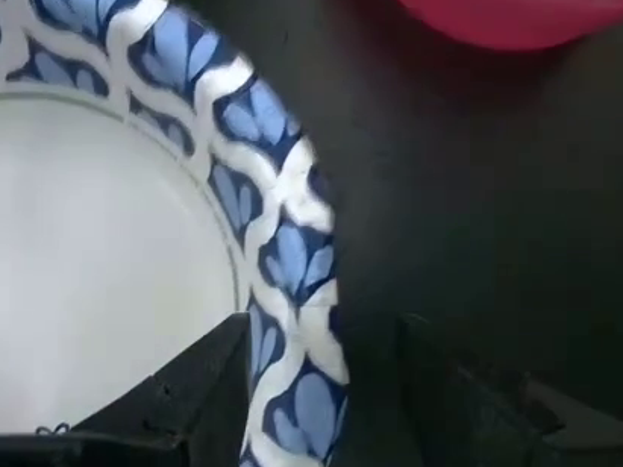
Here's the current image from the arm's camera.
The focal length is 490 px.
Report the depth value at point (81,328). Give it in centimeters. ~14.2 centimeters
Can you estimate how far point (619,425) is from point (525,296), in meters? ~0.105 meters
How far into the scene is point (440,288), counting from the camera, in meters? ~0.159 meters
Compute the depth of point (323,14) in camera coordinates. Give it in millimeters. ~166 millimeters
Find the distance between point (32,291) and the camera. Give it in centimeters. ~14.2 centimeters
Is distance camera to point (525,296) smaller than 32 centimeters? yes
